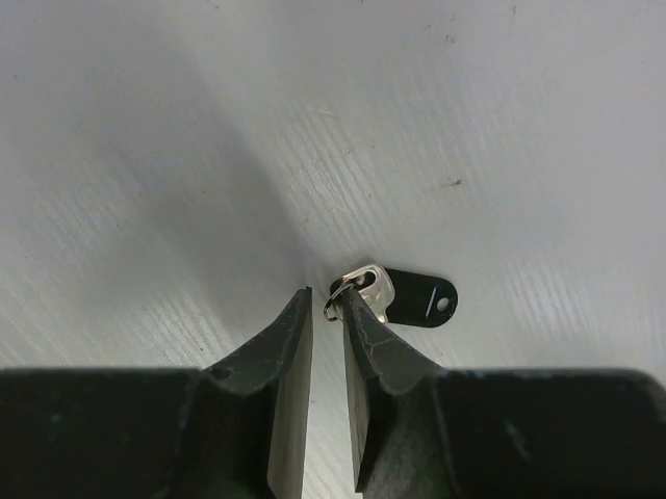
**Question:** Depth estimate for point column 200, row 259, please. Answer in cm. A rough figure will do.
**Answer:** 14 centimetres

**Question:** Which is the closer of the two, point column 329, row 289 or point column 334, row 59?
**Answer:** point column 334, row 59

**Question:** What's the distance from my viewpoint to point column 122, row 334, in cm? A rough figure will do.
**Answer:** 15 centimetres

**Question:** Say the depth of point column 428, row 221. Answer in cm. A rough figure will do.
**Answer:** 16 centimetres

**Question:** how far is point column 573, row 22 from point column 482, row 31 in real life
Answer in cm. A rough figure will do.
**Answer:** 4 centimetres

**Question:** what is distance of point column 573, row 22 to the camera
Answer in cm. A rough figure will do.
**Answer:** 15 centimetres

